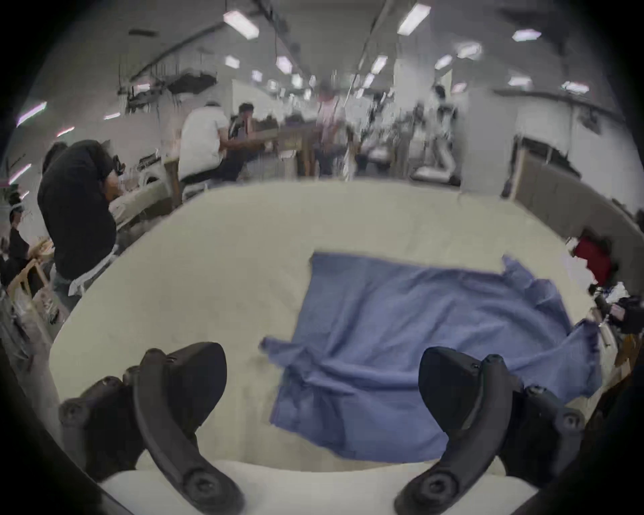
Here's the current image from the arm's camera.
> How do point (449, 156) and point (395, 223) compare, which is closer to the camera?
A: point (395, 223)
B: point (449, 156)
A: point (395, 223)
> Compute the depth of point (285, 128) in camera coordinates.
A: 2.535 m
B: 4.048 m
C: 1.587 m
C: 1.587 m
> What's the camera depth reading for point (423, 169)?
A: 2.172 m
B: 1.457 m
A: 2.172 m
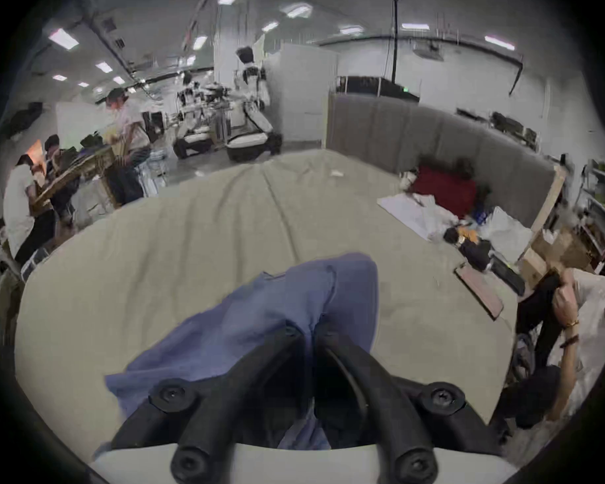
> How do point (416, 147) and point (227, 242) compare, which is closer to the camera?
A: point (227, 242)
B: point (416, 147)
A: point (227, 242)
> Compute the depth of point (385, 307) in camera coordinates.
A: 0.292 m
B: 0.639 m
A: 0.292 m
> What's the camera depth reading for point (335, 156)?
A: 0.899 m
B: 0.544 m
A: 0.899 m
